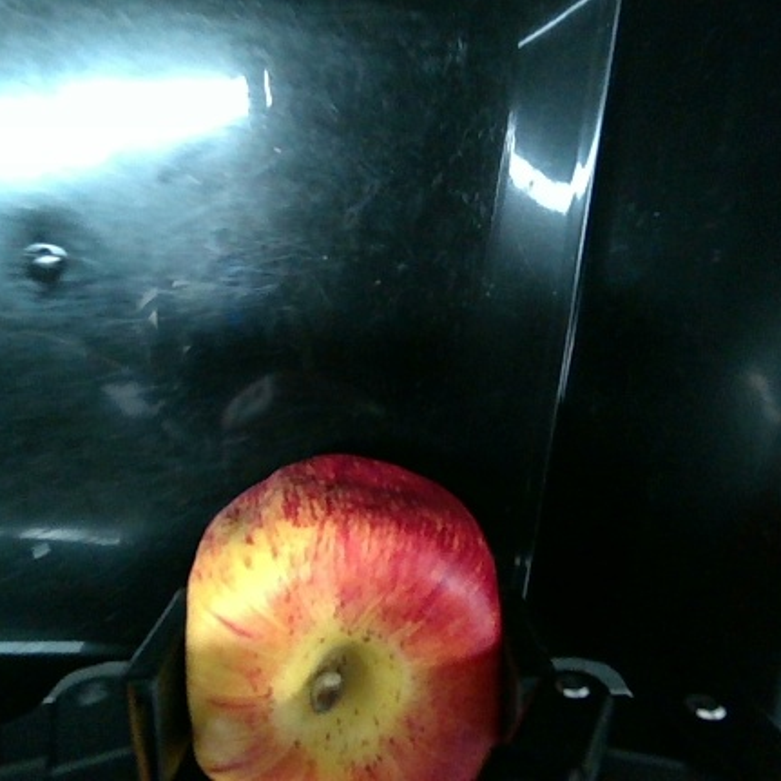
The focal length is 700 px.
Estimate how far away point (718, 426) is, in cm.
15.4
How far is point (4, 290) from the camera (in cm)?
18.2
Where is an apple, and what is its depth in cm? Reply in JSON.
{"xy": [343, 627], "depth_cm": 12.2}
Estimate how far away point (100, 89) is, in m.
0.178
